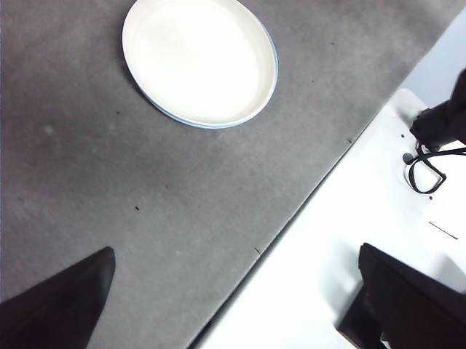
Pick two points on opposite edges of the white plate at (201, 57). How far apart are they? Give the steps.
Actual span ≈ 20.0 cm
Edges: (127, 63), (277, 63)
Span in the image = 277 - 127 = 150 px
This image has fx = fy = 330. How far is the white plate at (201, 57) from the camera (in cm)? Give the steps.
Depth = focal length × actual span / span in the image = 330 × 20.0 / 150 = 44.0 cm
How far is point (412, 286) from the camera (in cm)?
8.8
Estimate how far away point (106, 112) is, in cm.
41.0
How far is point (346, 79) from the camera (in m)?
0.53
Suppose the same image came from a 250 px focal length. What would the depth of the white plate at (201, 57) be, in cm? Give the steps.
Depth = focal length × actual span / span in the image = 250 × 20.0 / 150 = 33.3 cm
